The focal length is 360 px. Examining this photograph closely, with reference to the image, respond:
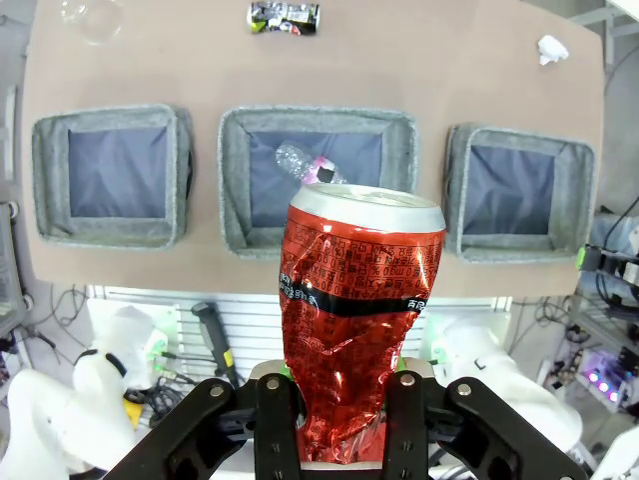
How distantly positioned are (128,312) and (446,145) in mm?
762

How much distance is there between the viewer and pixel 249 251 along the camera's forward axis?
539mm

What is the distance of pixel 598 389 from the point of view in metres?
1.68

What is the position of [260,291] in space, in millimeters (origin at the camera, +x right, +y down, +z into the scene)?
(-113, 80, 632)

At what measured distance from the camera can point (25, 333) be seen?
1.56 m

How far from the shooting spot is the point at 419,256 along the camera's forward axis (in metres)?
0.10

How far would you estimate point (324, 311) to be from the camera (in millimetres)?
101

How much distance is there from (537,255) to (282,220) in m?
0.46

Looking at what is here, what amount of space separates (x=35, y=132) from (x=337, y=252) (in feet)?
2.09

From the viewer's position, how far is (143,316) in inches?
30.09

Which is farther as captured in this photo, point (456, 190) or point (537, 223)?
point (537, 223)

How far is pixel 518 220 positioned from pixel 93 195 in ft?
2.60

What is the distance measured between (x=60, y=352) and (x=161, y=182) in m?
1.74

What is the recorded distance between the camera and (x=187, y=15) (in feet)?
1.61

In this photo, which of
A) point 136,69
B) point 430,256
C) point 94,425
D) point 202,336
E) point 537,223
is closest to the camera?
point 430,256

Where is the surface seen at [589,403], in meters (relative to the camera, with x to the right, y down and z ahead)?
(2.003, 1.185, 2.018)

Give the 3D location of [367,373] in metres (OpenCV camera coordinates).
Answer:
(0.013, 0.039, 0.106)

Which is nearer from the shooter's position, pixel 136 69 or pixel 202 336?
pixel 136 69

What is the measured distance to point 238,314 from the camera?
2.635 feet

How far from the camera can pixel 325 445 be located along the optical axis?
0.361 feet

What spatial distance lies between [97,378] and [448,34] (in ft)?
2.86

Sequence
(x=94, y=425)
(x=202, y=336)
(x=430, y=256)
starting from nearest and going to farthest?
1. (x=430, y=256)
2. (x=94, y=425)
3. (x=202, y=336)
